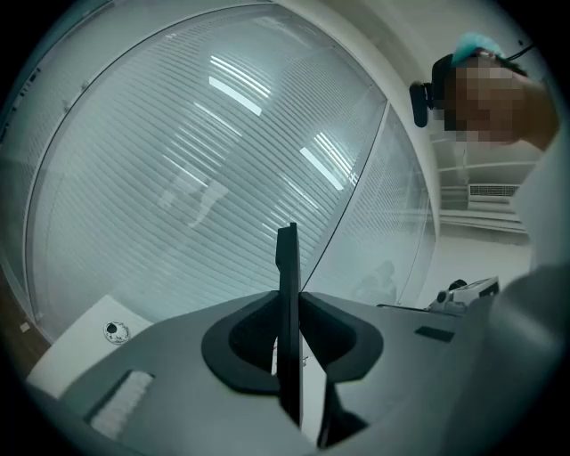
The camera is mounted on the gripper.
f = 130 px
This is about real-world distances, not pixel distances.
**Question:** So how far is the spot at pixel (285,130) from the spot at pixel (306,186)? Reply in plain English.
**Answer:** The direct distance between the spot at pixel (285,130) and the spot at pixel (306,186) works out to 19 centimetres.

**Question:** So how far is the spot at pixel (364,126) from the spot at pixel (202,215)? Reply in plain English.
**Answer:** The direct distance between the spot at pixel (364,126) and the spot at pixel (202,215) works out to 80 centimetres.

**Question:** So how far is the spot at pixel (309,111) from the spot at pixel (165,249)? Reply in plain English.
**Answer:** The direct distance between the spot at pixel (309,111) and the spot at pixel (165,249) works out to 63 centimetres.

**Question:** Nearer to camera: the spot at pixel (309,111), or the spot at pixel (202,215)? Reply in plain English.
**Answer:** Between the spot at pixel (309,111) and the spot at pixel (202,215), the one more in the foreground is the spot at pixel (202,215).

